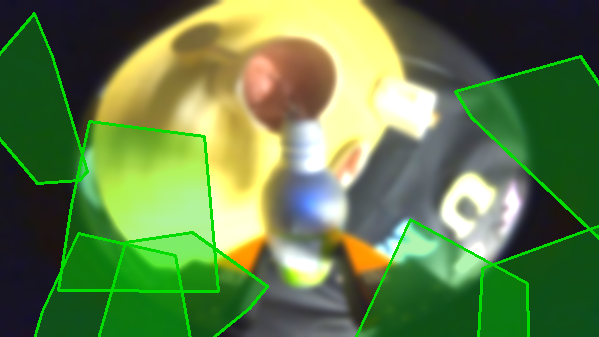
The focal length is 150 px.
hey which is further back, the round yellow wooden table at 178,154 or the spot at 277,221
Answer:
The round yellow wooden table at 178,154 is the farther one.
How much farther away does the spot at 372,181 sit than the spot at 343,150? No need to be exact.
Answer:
The spot at 372,181 is 25 cm farther back.
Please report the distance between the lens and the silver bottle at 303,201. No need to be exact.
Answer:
Looks like 8 cm.
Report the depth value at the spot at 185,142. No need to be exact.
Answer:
That's 15 cm.
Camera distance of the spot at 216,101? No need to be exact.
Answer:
15 cm from the camera.
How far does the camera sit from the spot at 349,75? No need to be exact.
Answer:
Depth: 25 cm.
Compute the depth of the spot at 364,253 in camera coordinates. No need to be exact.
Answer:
Estimated at 9 cm.
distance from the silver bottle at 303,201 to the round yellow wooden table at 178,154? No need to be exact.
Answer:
Looks like 19 cm.
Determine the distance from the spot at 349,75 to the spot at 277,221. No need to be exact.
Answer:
Estimated: 34 cm.
